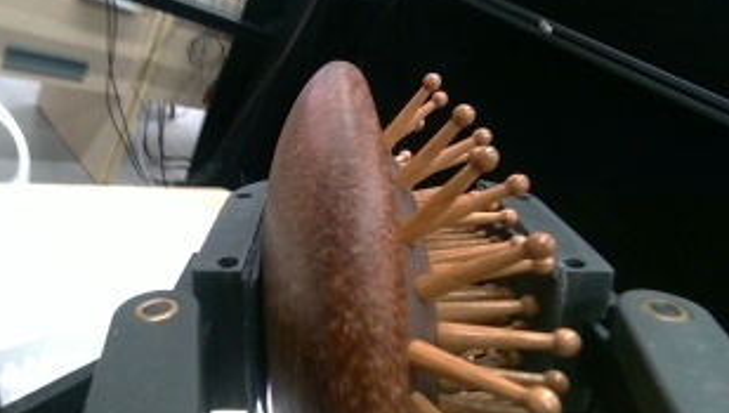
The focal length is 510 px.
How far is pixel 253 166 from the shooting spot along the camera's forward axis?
5.036 ft

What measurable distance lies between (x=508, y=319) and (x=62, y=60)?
1.549 metres

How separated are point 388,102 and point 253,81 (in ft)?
1.270

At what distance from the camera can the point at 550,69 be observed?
3.843 ft

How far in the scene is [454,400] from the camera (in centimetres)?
8.8

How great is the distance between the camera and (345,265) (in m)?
0.070

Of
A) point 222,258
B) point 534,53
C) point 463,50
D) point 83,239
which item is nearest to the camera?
point 222,258

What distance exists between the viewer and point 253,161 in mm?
1527

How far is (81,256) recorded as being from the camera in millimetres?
398

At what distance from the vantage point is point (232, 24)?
1.255m

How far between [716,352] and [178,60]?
1680 millimetres

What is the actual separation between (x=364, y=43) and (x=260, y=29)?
0.312 meters

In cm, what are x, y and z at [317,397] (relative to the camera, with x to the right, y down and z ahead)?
(-0.6, 2.5, 6.7)

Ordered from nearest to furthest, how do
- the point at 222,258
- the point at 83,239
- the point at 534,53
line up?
the point at 222,258 < the point at 83,239 < the point at 534,53

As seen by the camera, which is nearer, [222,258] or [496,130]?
[222,258]

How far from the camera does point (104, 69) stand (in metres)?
1.411

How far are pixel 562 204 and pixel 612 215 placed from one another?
10.3 cm

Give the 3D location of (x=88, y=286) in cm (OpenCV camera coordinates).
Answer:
(-20.8, 6.0, 37.1)

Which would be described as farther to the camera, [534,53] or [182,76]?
[182,76]

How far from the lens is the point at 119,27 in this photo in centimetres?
135.1

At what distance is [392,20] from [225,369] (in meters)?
1.457

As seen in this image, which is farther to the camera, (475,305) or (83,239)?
(83,239)

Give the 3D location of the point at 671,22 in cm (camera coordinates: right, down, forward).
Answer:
(60.4, -36.5, 104.4)
